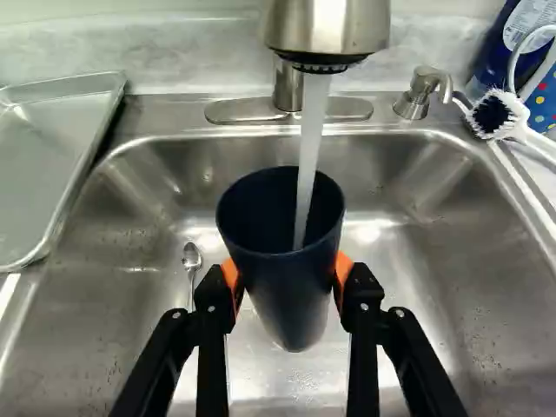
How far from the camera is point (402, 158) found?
1.103 feet

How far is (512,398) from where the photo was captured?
237 millimetres

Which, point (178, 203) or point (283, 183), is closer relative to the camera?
point (283, 183)

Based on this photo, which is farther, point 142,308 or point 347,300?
point 142,308

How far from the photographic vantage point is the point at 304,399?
31.0cm

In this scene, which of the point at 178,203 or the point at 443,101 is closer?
the point at 443,101

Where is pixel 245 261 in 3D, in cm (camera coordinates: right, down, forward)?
(-2.1, 2.2, 10.6)

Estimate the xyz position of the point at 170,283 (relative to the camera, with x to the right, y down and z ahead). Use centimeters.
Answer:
(-20.9, 11.7, 37.0)

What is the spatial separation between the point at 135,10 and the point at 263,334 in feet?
1.72

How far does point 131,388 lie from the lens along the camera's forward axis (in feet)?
0.27

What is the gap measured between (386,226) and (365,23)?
412mm

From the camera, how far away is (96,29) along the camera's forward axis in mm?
278

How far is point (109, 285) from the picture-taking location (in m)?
0.24

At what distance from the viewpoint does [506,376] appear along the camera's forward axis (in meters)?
0.25

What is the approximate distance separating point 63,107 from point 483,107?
0.62 meters

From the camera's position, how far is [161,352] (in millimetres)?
99

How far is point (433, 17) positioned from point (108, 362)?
638 mm

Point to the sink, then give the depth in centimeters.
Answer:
[452,261], 33.6 centimeters
